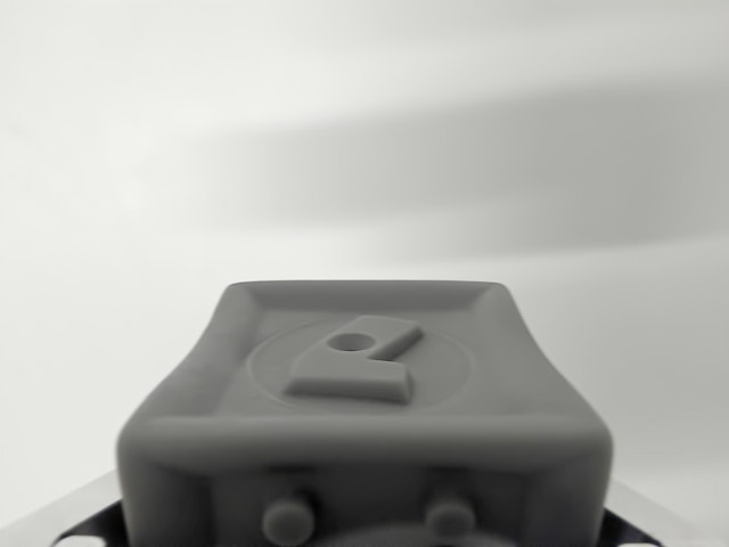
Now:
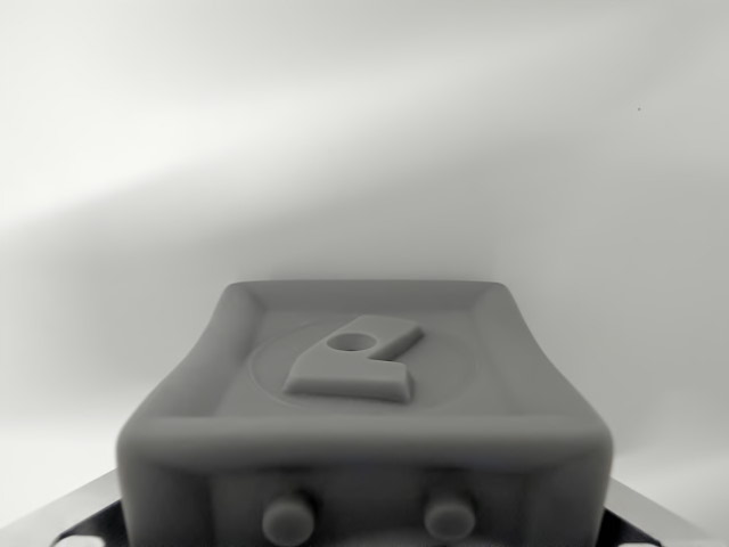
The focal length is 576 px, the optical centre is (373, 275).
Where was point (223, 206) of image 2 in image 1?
[168, 185]
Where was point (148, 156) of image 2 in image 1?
[140, 159]
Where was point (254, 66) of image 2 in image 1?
[189, 131]
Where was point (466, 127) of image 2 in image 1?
[273, 171]
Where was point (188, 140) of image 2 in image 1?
[158, 155]
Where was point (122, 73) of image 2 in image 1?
[135, 124]
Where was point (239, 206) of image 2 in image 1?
[175, 186]
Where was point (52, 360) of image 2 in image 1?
[81, 239]
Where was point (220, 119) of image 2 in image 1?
[172, 149]
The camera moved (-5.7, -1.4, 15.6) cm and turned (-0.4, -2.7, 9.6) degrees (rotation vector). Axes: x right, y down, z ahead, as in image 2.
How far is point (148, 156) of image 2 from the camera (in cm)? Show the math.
In image 1: (140, 159)
Lens distortion: small
Without the rotation = (140, 159) rotated by (0.4, 2.7, -9.6) degrees = (155, 195)
Parallax in y = 195 - 156 = 39 px
Pixels from centre = 195 - 275 = -80 px
Depth = (focal length * move down - pixels from centre * move ahead) / parallax = (576 * (-1.4) - (-80) * 15.6) / 39 = (-806.4 - (-1248)) / 39 = 441.6 / 39 = 11.3 cm
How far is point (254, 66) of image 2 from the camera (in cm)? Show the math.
In image 1: (189, 131)
Lens distortion: small
Without the rotation = (189, 131) rotated by (0.4, 2.7, -9.6) degrees = (197, 159)
Parallax in y = 159 - 66 = 93 px
Pixels from centre = 159 - 275 = -116 px
Depth = (focal length * move down - pixels from centre * move ahead) / parallax = (576 * (-1.4) - (-116) * 15.6) / 93 = (-806.4 - (-1809.6)) / 93 = 1003.2 / 93 = 10.8 cm
